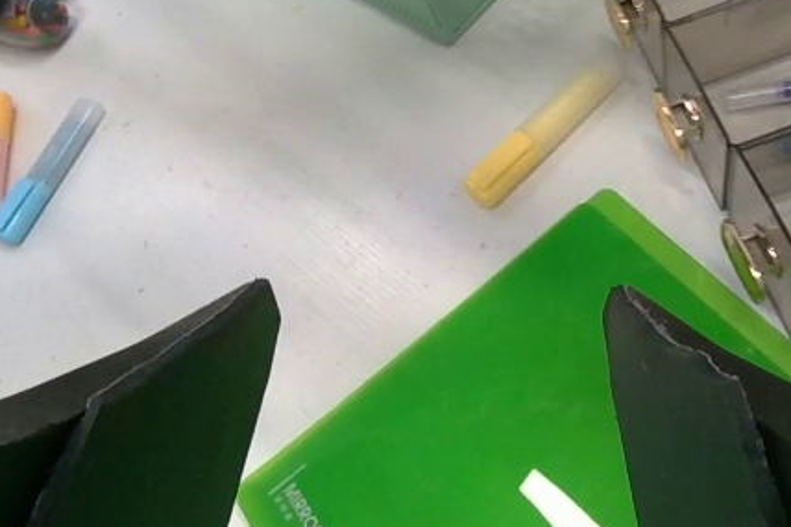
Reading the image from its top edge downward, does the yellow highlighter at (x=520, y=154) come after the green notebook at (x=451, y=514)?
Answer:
no
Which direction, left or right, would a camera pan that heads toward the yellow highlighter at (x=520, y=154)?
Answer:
right
